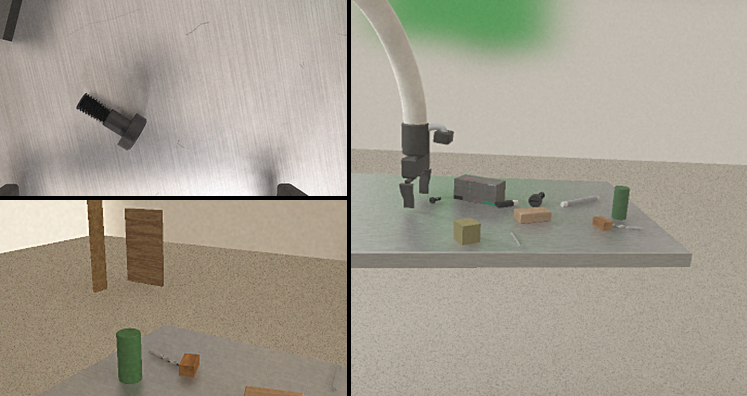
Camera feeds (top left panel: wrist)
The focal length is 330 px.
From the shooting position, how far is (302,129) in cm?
14.4

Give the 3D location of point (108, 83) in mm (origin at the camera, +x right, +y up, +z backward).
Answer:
(-27, 6, -136)

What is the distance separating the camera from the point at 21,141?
13.5 cm

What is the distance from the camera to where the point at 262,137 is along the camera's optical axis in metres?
0.143

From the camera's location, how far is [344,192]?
0.147 metres

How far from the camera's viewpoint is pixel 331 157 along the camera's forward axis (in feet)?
0.479

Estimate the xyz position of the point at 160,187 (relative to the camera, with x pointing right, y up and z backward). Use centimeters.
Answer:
(-0.6, -3.9, -14.1)

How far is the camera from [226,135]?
14.2cm

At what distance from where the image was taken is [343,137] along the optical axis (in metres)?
0.146

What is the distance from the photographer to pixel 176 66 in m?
0.138

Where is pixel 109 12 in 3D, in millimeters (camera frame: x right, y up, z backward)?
(-27, 35, -134)

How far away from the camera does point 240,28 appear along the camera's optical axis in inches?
5.47
